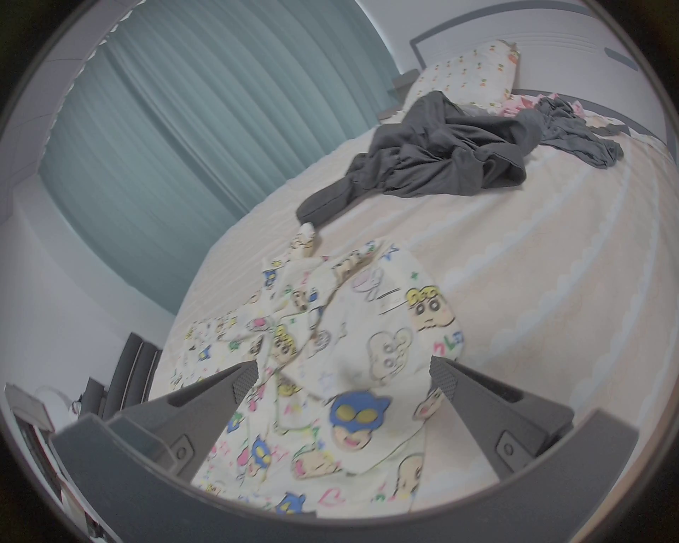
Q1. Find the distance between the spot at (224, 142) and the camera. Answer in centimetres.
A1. ~99 cm

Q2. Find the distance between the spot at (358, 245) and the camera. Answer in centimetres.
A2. ~28 cm

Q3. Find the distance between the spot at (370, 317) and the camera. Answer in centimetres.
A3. ~18 cm

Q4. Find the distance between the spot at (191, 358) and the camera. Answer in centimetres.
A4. ~34 cm

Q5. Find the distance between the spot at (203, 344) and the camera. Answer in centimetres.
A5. ~35 cm

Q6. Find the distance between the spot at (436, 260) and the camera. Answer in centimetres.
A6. ~19 cm

